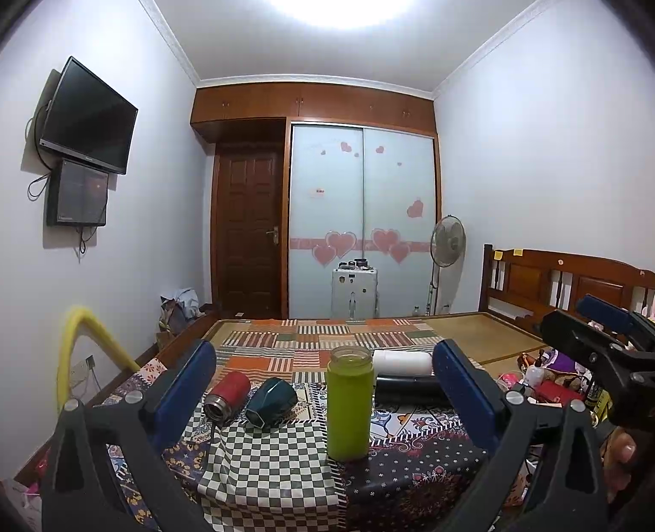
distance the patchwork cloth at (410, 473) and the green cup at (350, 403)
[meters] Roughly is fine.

Roughly 0.15 meters

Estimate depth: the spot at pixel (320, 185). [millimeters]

Roughly 2368 millimeters

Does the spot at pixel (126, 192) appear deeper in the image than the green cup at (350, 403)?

Yes

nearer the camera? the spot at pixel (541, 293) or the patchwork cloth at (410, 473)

The patchwork cloth at (410, 473)

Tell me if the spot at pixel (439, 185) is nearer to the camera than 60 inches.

No

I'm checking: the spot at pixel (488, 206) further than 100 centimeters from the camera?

Yes

